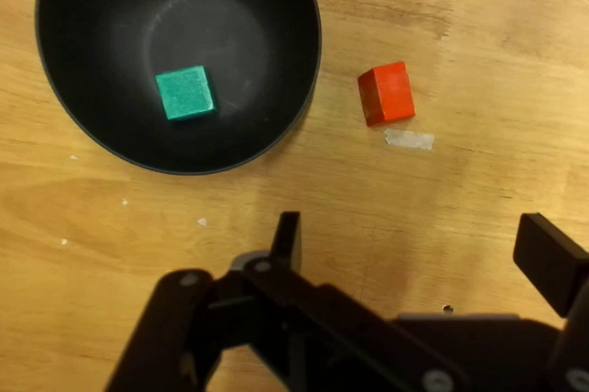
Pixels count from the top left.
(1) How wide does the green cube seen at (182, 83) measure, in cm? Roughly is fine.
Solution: 4 cm.
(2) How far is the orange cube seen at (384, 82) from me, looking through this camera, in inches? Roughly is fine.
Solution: 12 in.
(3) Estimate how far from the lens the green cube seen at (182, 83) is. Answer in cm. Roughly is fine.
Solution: 30 cm.
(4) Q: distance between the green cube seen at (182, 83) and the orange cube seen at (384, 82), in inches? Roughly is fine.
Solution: 6 in.
